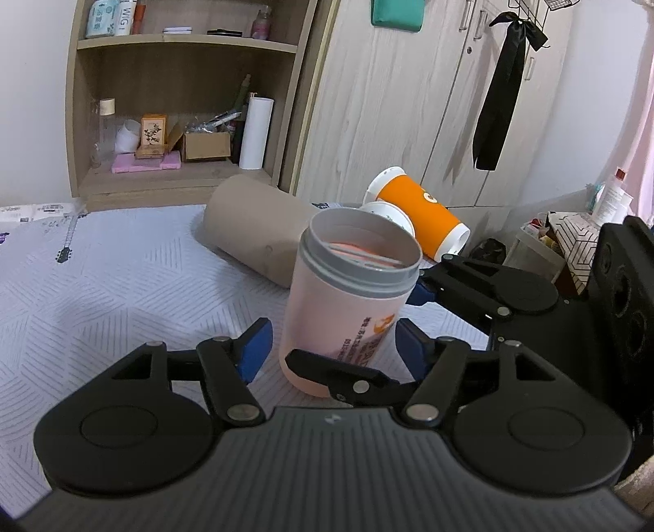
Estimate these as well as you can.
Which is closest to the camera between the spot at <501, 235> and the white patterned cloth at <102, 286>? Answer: The white patterned cloth at <102, 286>.
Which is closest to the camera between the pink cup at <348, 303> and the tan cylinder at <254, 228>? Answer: The pink cup.
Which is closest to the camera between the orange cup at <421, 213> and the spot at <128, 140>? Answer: The orange cup at <421, 213>.
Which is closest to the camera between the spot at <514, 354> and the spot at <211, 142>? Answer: The spot at <514, 354>.
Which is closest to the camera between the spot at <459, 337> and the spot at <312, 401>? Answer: The spot at <312, 401>.
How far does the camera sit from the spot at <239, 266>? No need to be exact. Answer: 11 inches.
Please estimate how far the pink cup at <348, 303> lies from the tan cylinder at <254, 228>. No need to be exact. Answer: 5 inches.
